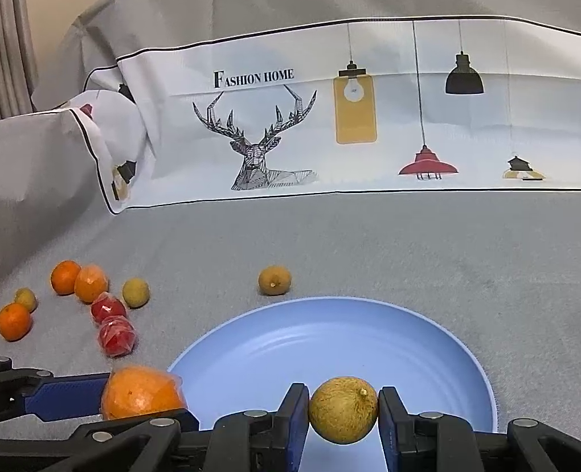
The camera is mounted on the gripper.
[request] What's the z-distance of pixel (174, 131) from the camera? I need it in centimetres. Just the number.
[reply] 67.0
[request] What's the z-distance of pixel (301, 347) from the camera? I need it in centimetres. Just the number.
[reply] 29.2
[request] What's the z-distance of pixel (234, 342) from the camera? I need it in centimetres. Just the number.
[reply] 29.3
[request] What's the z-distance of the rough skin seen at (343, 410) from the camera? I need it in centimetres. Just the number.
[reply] 12.2
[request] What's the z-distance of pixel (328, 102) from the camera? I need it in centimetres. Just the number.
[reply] 63.8
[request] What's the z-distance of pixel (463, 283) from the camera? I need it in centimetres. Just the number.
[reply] 33.7
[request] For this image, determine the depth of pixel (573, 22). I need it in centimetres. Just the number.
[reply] 49.8
